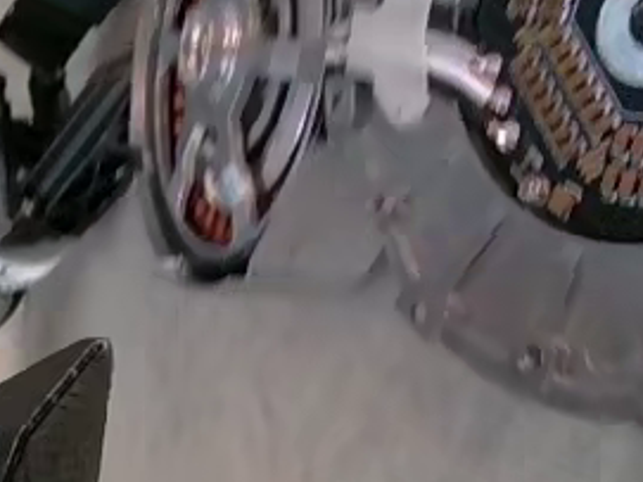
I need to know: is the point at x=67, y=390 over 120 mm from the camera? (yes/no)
No
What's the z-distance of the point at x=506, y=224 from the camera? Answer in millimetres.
The depth is 107 mm.
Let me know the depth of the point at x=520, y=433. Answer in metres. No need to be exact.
Close to 0.14 m.
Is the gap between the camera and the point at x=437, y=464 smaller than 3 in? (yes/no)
No
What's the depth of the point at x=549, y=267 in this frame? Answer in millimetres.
102 mm.
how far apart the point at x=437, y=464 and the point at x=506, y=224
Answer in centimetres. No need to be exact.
My estimate is 6 cm.
